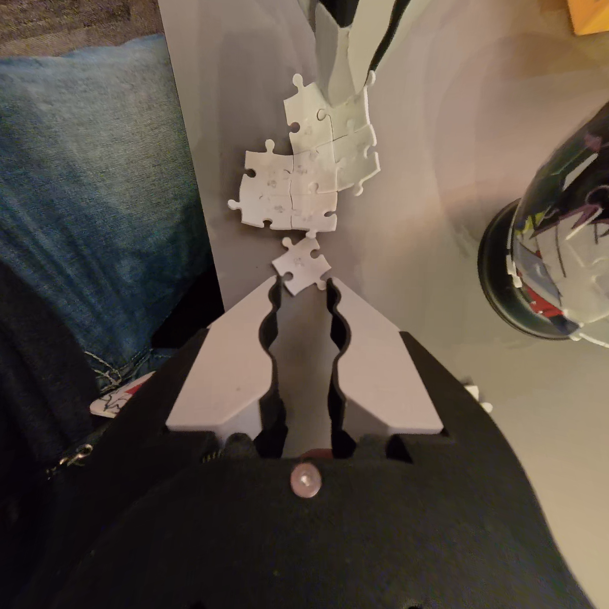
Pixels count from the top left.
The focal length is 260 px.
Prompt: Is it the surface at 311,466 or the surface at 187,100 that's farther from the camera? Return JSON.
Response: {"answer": "surface at 187,100"}

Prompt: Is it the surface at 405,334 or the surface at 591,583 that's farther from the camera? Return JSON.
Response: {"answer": "surface at 591,583"}

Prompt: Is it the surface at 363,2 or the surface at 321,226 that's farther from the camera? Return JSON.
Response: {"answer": "surface at 321,226"}

